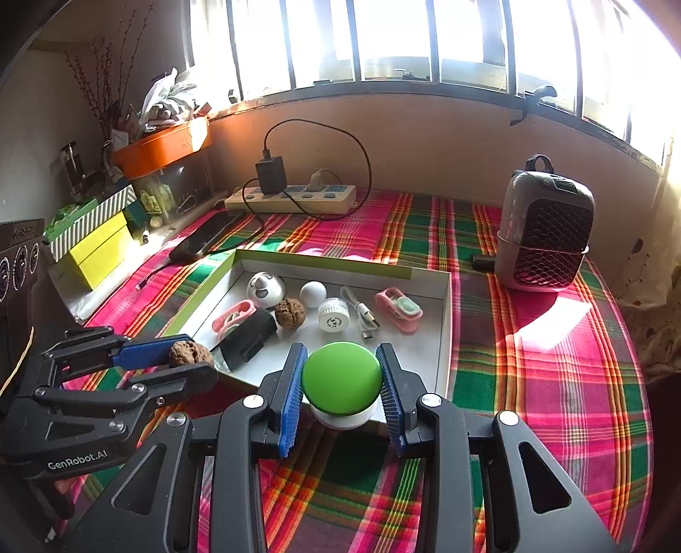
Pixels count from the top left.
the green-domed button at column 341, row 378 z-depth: 0.10 m.
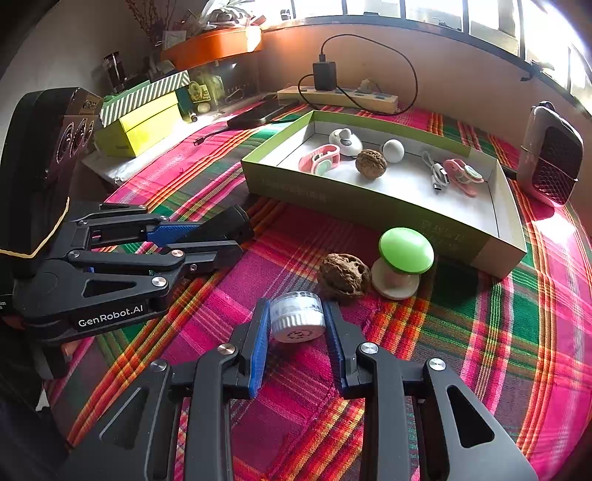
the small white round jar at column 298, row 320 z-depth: 0.10 m.
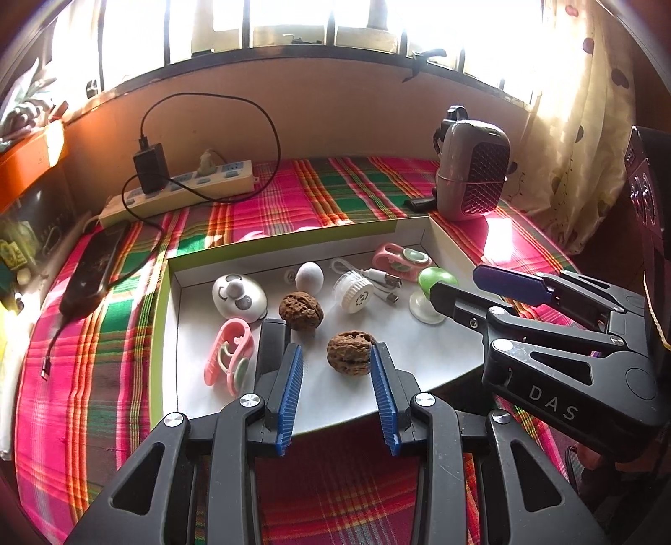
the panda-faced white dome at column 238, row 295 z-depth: 0.17 m.
